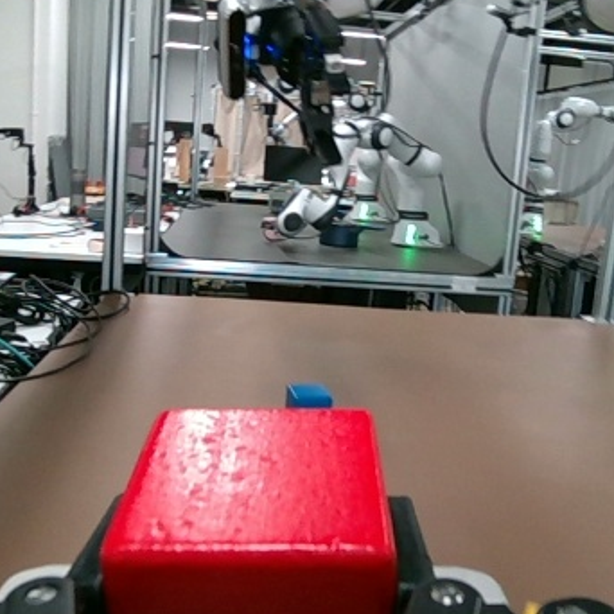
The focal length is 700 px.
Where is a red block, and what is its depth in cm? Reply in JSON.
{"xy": [250, 548], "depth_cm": 11.8}
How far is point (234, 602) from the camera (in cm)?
11.7
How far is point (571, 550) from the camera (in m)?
0.644
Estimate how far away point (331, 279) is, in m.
2.248
